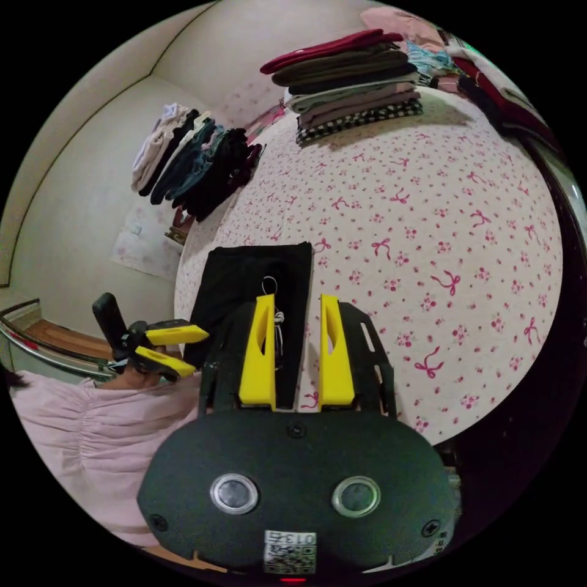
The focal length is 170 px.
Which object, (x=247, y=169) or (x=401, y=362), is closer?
(x=401, y=362)

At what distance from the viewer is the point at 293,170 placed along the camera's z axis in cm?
46.3

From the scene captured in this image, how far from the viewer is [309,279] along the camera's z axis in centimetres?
30.9

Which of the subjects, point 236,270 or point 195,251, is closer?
point 236,270

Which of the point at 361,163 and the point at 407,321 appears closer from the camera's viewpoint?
the point at 407,321

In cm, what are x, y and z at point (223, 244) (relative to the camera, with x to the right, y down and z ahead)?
(-26.0, -19.8, 57.9)

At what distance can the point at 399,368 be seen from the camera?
19.3 centimetres

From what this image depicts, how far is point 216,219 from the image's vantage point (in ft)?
2.324

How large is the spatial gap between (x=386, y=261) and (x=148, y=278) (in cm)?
267.9

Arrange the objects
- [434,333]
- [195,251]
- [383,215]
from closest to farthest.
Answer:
[434,333] → [383,215] → [195,251]

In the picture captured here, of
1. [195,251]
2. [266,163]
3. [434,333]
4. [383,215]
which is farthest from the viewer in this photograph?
[195,251]

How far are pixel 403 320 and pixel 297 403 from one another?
0.217 meters

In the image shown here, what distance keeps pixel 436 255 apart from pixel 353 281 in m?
0.138

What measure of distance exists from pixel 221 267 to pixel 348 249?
387mm

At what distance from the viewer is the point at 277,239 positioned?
0.403 m

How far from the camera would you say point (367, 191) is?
29.0 centimetres

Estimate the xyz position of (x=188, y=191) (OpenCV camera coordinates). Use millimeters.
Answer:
(-529, -535, 664)

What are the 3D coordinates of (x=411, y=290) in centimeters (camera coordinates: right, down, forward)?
(16.4, -1.2, 21.0)

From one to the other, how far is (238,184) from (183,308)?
0.606 meters

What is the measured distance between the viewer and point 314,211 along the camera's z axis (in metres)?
0.358

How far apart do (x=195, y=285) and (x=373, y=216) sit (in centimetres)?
67.6

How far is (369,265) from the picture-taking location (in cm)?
25.6

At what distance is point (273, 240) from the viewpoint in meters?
0.413
